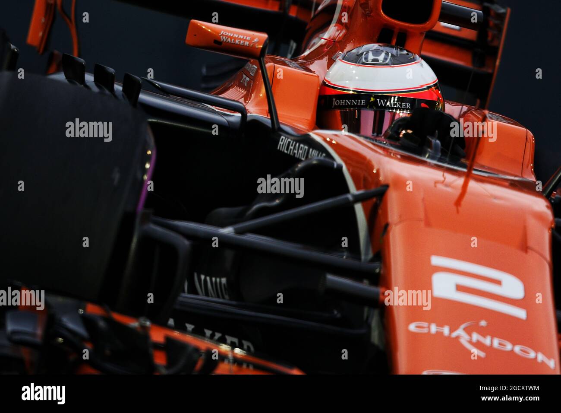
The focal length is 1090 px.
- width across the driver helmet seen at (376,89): 0.26 metres
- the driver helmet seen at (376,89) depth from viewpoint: 2.30 metres
